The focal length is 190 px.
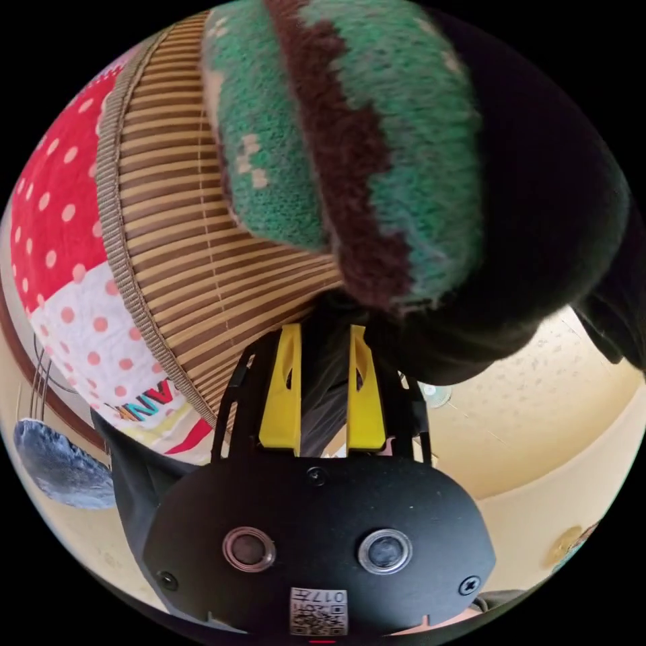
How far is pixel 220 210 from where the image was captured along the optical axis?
83 millimetres

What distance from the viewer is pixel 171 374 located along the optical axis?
0.11 metres

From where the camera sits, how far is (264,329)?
0.16m
